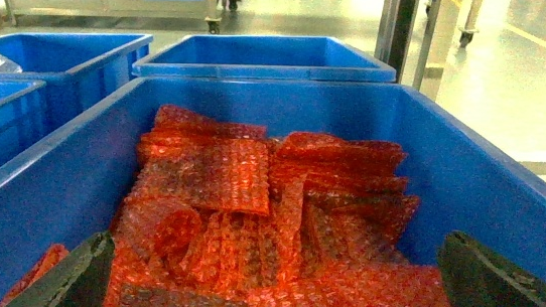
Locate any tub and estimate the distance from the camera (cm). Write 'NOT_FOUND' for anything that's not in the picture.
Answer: 470,175, 32 centimeters
